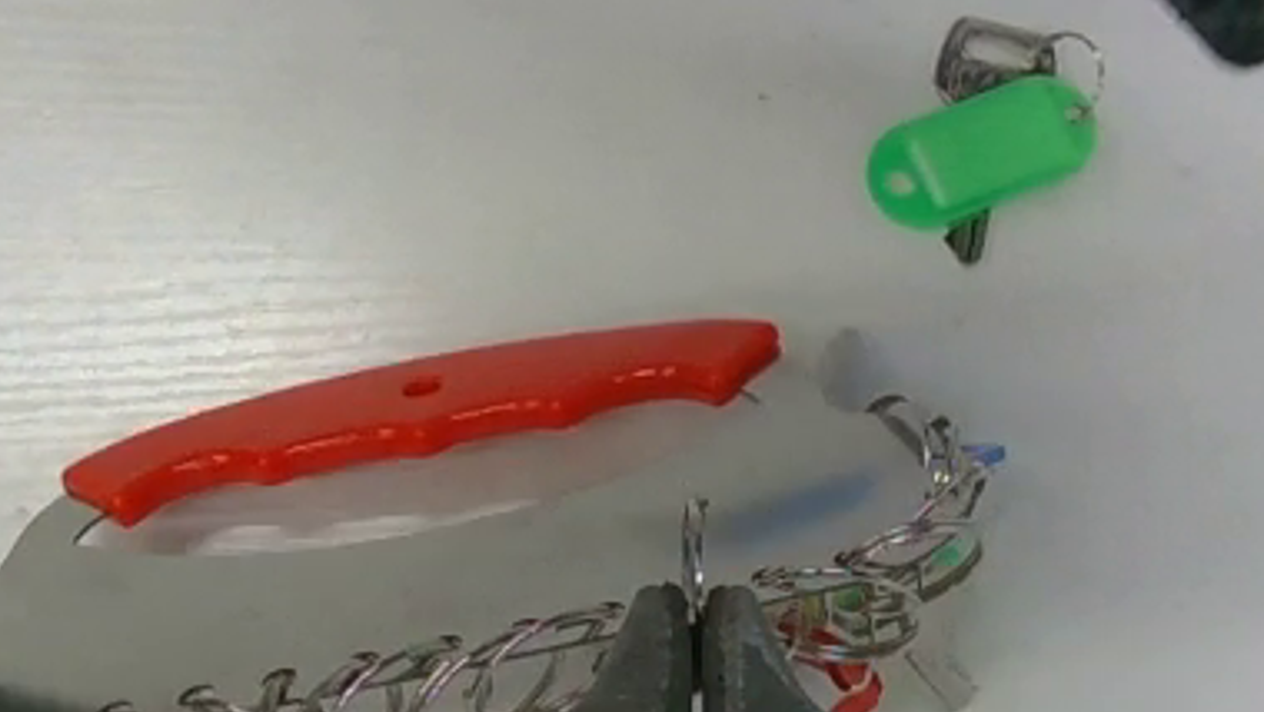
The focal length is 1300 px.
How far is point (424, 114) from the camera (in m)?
0.239
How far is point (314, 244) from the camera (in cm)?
23.0
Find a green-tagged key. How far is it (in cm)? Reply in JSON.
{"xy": [1009, 141], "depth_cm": 25.1}
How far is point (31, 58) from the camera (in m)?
0.227
